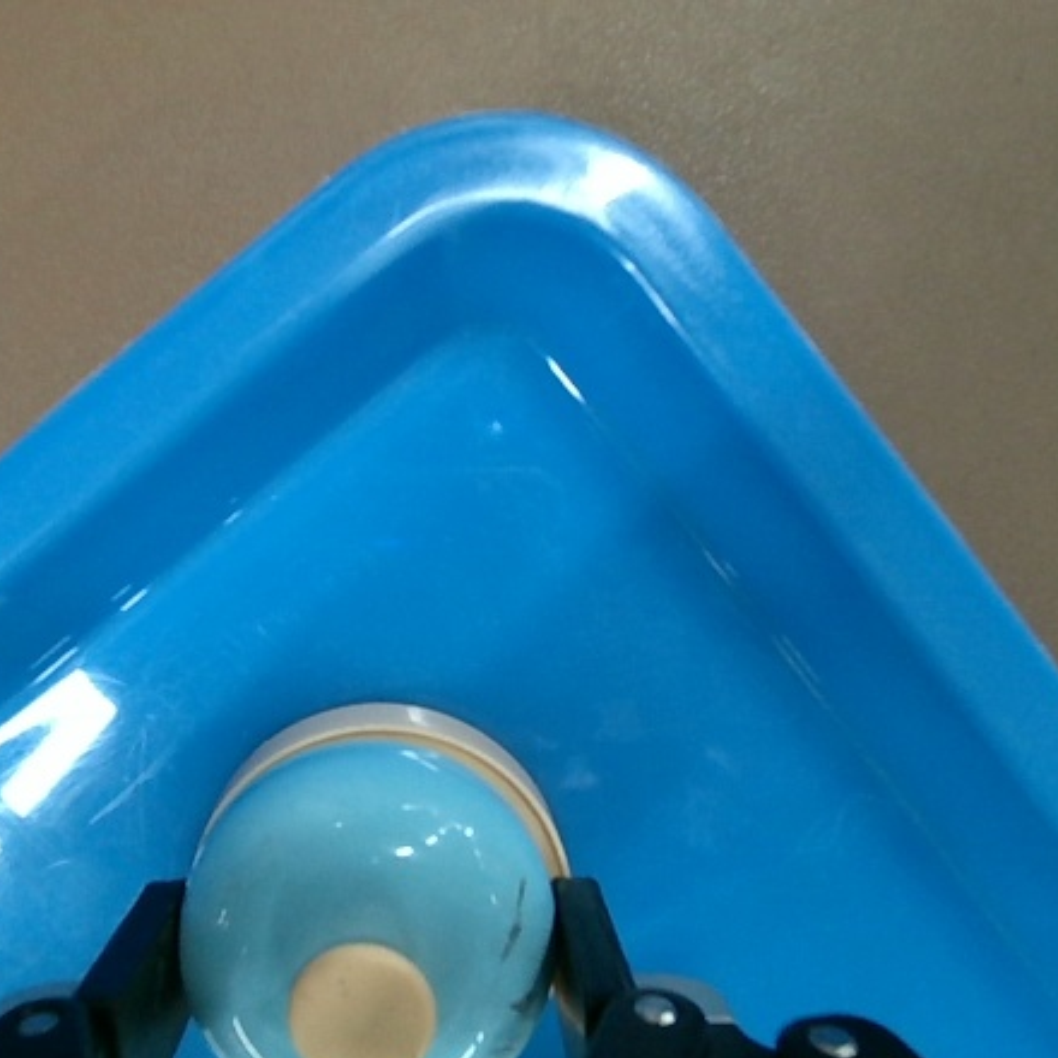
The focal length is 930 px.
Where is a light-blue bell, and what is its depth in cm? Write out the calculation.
Pixel: (369, 926)
Edges: (186, 897), (554, 937)
Apparent span = sqrt((554 - 186)^2 + (937 - 897)^2) = 370 px
Physical span: about 5.5 cm
Distance = focal length * physical span / apparent span = 930 * 5.5 / 370 = 13.8 cm
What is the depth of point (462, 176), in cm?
12.7
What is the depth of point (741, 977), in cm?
16.7
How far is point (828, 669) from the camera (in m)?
0.16
